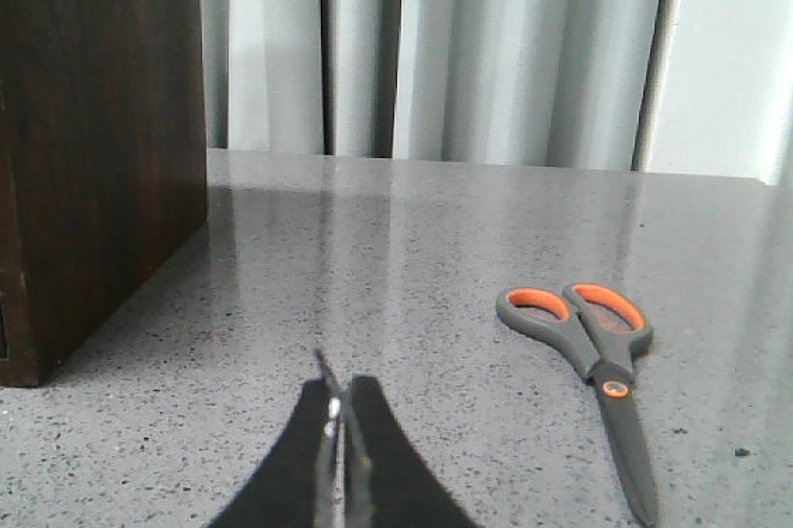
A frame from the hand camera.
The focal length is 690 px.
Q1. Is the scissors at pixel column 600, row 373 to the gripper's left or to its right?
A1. right

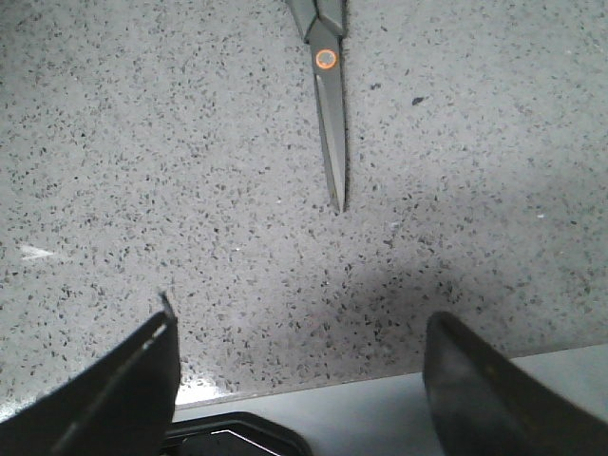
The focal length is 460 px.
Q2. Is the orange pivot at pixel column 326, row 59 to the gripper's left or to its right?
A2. right

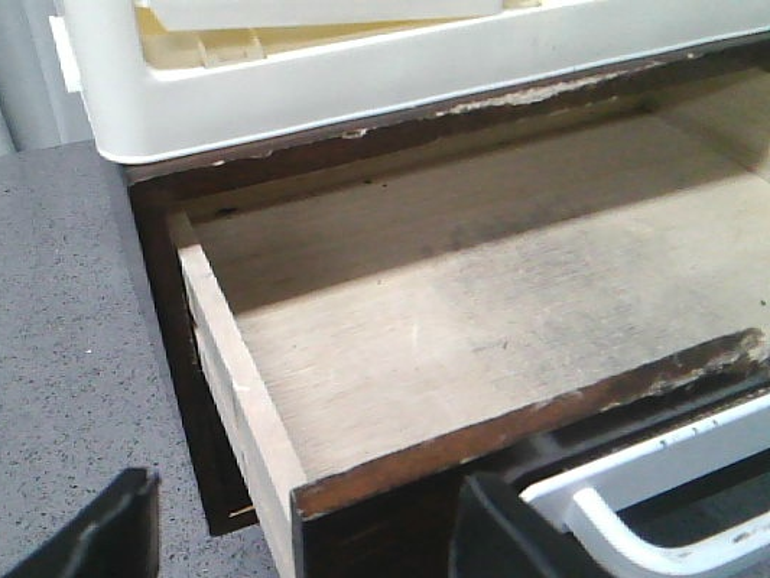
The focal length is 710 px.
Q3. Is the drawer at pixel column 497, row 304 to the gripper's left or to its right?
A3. right

